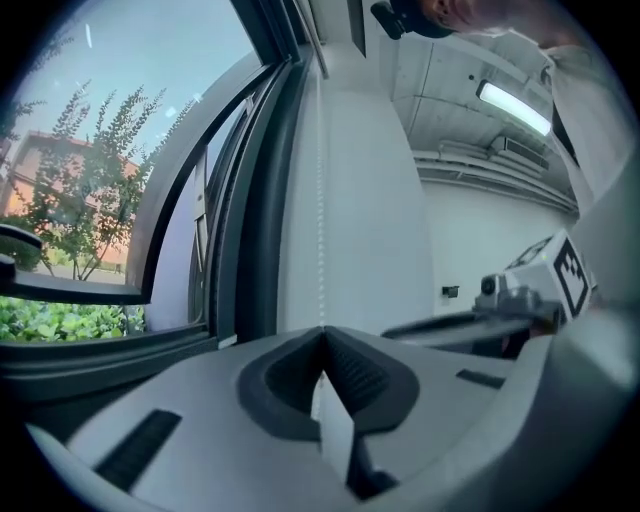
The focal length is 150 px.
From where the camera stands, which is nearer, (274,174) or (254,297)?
(254,297)

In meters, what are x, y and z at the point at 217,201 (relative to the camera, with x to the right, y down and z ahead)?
(-0.142, -0.074, 0.176)

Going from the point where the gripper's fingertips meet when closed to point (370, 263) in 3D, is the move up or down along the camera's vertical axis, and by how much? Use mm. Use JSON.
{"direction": "up", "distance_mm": 42}

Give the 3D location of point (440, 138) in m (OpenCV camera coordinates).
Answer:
(1.434, -1.404, 1.246)

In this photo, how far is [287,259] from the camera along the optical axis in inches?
9.00

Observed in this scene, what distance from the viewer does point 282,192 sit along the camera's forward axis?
0.775 feet

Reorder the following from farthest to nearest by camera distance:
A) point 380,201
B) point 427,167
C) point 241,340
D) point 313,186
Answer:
point 427,167 > point 313,186 > point 380,201 > point 241,340

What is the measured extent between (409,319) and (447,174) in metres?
2.327

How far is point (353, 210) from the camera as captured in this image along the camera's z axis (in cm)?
22.1

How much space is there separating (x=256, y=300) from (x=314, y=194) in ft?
0.609

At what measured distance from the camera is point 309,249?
0.739ft

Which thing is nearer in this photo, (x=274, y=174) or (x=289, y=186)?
(x=274, y=174)

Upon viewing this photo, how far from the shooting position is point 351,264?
8.20 inches

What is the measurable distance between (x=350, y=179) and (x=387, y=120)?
18.1 cm

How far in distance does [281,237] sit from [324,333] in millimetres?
172

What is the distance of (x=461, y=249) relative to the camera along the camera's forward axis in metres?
1.491

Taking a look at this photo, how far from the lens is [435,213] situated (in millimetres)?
1621

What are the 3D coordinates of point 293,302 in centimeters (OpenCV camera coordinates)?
(-4.1, 7.1, 21.6)

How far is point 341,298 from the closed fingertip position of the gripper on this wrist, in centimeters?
9.6

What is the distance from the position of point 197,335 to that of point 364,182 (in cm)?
30.8

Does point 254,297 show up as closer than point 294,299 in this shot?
Yes

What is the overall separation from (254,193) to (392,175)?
0.224m

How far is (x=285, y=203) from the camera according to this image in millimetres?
246

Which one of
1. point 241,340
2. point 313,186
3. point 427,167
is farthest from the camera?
point 427,167

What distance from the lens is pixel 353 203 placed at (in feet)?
0.730

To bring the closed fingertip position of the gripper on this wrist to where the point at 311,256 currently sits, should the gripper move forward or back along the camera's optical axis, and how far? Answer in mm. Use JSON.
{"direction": "forward", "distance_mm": 113}

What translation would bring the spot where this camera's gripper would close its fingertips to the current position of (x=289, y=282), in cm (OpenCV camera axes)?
(-5.5, -1.2, 11.2)
